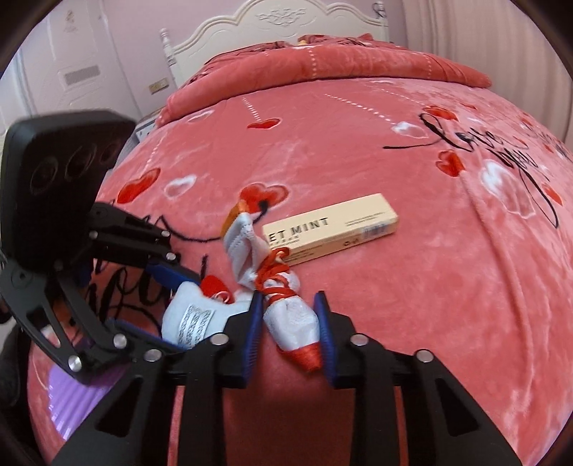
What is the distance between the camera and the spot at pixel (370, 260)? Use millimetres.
135
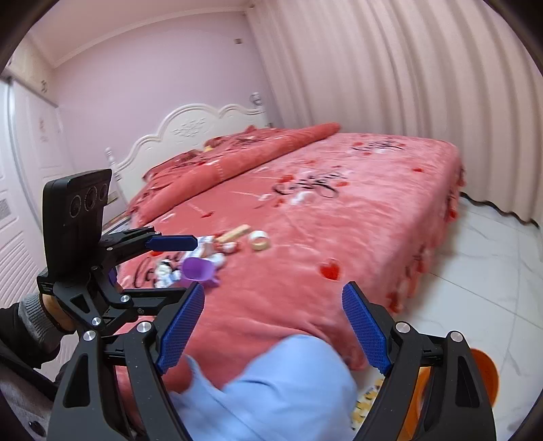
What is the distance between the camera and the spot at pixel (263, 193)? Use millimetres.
813
